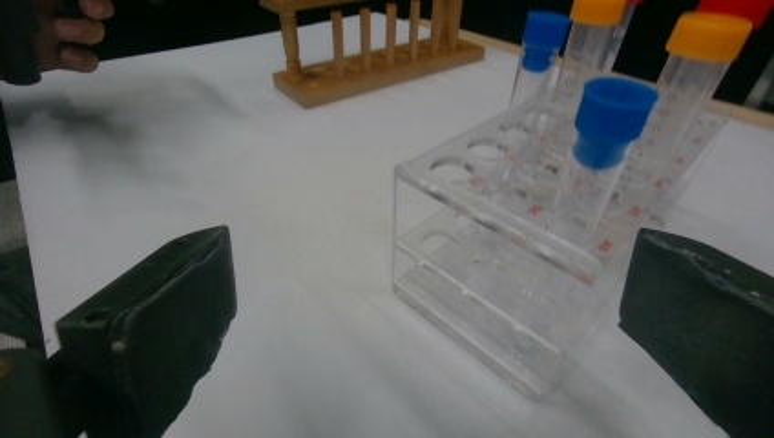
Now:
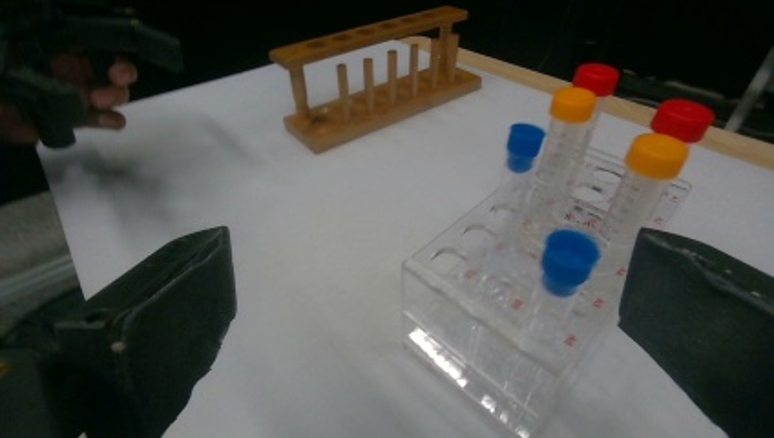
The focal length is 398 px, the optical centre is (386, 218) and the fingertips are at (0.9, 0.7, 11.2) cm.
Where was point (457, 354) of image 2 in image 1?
[457, 286]
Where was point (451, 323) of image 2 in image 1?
[451, 250]
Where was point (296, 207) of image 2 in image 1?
[281, 156]
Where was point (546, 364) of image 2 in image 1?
[577, 269]
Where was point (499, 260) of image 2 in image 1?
[512, 169]
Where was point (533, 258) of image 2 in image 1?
[553, 170]
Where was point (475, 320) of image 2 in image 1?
[485, 226]
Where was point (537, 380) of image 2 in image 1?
[562, 297]
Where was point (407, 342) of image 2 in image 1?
[398, 283]
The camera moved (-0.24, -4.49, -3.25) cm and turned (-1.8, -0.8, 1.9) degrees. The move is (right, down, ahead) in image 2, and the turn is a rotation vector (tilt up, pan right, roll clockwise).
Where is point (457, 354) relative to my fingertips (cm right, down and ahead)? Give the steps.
Same point in image 1: (457, 286)
Lens distortion: small
With the camera's turn undone = (457, 286) rotated by (1.8, 0.8, -1.9) degrees = (464, 271)
Disparity in y = 271 − 354 = -83 px
Pixels from centre = 271 − 218 = 53 px
Depth = (focal length × move down − pixels from centre × move ahead) / disparity = (398 × (-4.49) − 53 × (-3.25)) / (-83) = (-1787.02 − (-172.25)) / (-83) = -1614.77 / (-83) = 19.5 cm
Right of the camera = (x − centre x) × depth / focal length = (457 − 386) × 19.5 / 398 = 3.5 cm
Down from the camera = (y − centre y) × depth / focal length = (354 − 218) × 19.5 / 398 = 6.7 cm
Offset = (right, down, depth) − fingertips = (3.5, 6.7, 19.5) − (0.9, 0.7, 11.2) = (2.6, 6.0, 8.3) cm
If I closed now, would that point be between the fingertips? no
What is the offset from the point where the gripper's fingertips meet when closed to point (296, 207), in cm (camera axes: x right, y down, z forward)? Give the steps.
Same point in image 1: (281, 156)
Lens distortion: small
With the camera's turn undone = (281, 156) rotated by (1.8, 0.8, -1.9) degrees = (284, 147)
Disparity in y = 147 − 207 = -60 px
Pixels from centre = 147 − 218 = -71 px
Depth = (focal length × move down − pixels from centre × move ahead) / disparity = (398 × (-4.49) − (-71) × (-3.25)) / (-60) = (-1787.02 − 230.75) / (-60) = -2017.77 / (-60) = 33.6 cm
Right of the camera = (x − centre x) × depth / focal length = (296 − 386) × 33.6 / 398 = -7.6 cm
Down from the camera = (y − centre y) × depth / focal length = (207 − 218) × 33.6 / 398 = -0.9 cm
Offset = (right, down, depth) − fingertips = (-7.6, -0.9, 33.6) − (0.9, 0.7, 11.2) = (-8.5, -1.6, 22.4) cm
If I closed now, would that point be between the fingertips? no
